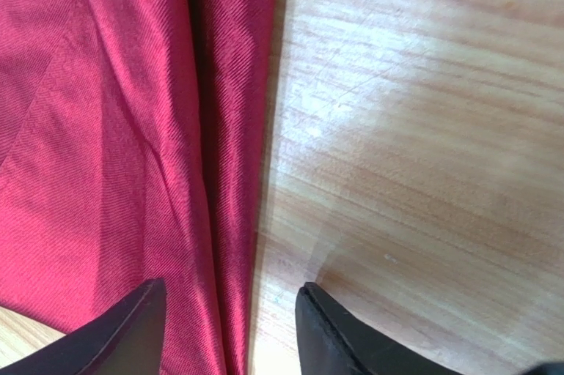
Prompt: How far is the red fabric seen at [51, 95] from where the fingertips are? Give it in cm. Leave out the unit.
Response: 10.3

